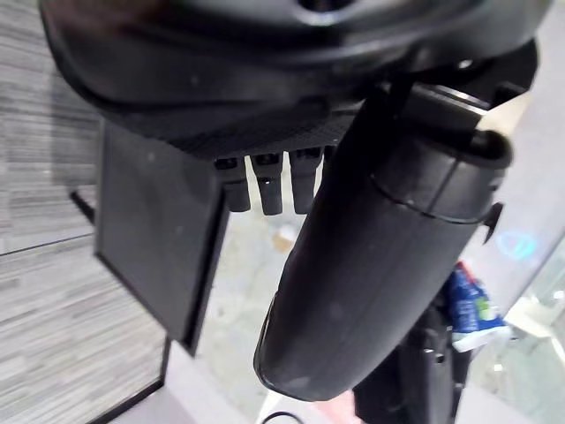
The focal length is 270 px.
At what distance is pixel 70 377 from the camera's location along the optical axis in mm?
1065

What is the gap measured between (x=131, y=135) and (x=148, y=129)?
0.521 m

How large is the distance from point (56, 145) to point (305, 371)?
3.004 ft

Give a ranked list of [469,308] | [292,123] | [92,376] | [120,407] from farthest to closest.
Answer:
1. [120,407]
2. [92,376]
3. [469,308]
4. [292,123]

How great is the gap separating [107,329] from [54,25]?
1363 mm

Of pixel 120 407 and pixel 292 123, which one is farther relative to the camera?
pixel 120 407

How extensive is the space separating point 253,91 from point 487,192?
0.049 metres

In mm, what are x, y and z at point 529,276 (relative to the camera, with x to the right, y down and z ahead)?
(503, 120, 575)

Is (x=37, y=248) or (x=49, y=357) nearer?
(x=37, y=248)

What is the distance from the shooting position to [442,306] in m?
0.186

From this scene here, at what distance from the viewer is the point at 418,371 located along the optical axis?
0.177 m

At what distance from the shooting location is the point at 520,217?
56.6cm

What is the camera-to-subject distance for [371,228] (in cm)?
5.6

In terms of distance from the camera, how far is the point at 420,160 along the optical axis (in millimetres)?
49

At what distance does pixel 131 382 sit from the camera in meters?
1.389

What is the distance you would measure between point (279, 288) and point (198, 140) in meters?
0.047

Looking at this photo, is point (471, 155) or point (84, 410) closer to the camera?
point (471, 155)

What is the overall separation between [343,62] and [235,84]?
0.019 metres

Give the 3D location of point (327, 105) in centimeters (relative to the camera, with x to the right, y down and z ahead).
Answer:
(0.7, -2.4, 5.4)

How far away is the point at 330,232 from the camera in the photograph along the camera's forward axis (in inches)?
2.43

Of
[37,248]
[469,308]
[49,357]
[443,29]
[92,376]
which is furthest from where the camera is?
[92,376]

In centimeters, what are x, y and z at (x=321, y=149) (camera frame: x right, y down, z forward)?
(1.2, -3.3, 12.2)

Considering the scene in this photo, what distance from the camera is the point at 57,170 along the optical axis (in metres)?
0.728
